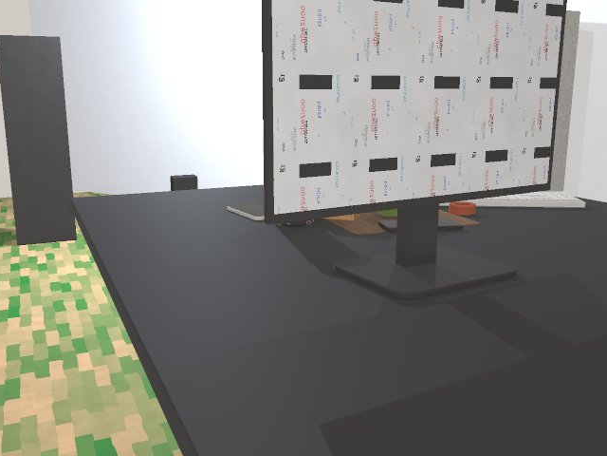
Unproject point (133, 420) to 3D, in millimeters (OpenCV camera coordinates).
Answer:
(-464, 523, 1648)

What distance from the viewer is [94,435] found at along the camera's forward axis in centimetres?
157.3

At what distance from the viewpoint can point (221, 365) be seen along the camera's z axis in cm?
57.8

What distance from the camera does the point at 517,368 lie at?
1.886ft

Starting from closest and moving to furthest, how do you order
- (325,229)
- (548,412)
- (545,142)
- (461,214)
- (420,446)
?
(420,446) < (548,412) < (545,142) < (325,229) < (461,214)

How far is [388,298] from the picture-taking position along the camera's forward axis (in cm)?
76.5

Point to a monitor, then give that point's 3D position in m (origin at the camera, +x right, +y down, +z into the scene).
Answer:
[408, 121], at (0.138, -0.140, 0.804)

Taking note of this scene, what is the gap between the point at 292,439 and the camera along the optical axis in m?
0.455

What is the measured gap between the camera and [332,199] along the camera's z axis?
0.765 meters

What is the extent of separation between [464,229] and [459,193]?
28.9 centimetres

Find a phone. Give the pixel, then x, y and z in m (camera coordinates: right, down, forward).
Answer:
(248,211), at (-0.115, -0.035, 1.279)

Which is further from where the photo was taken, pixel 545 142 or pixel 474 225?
pixel 474 225

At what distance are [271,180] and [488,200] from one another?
0.789m

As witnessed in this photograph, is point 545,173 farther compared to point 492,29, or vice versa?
point 545,173

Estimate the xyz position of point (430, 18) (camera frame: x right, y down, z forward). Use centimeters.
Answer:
(16.4, -27.0, 79.0)

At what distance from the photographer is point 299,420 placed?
0.482m

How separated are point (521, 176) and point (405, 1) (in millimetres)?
335

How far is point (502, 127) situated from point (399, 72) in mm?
208

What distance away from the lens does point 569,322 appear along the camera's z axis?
689mm
